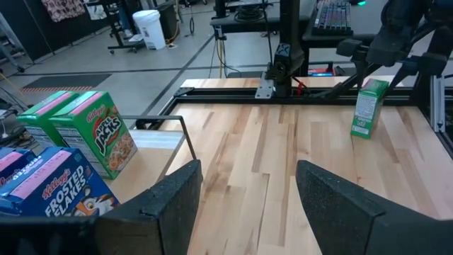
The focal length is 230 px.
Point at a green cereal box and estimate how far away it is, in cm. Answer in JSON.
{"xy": [88, 123], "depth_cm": 31.3}
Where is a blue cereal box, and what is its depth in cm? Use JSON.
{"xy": [57, 188], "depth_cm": 21.5}
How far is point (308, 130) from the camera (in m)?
0.601
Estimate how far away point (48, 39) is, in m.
4.713
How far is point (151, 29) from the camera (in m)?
3.892
